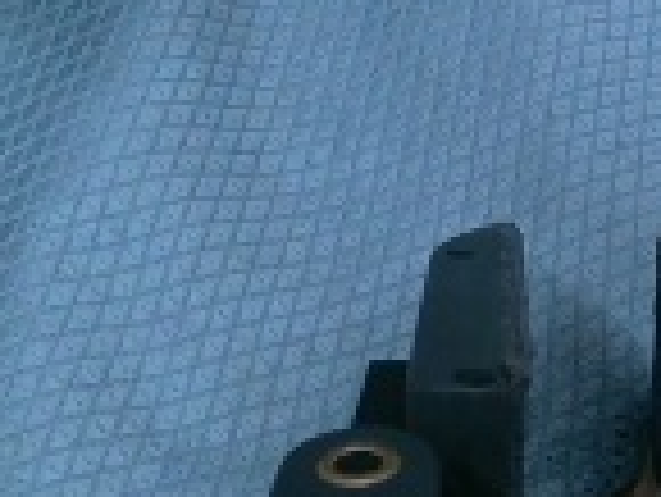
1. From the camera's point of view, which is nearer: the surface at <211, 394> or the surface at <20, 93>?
The surface at <211, 394>.
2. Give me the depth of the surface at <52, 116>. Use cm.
12.7 centimeters.
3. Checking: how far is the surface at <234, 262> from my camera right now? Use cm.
12.1 centimeters.
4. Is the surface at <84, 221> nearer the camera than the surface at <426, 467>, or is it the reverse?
The surface at <426, 467>.
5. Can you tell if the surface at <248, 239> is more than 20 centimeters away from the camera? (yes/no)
No.
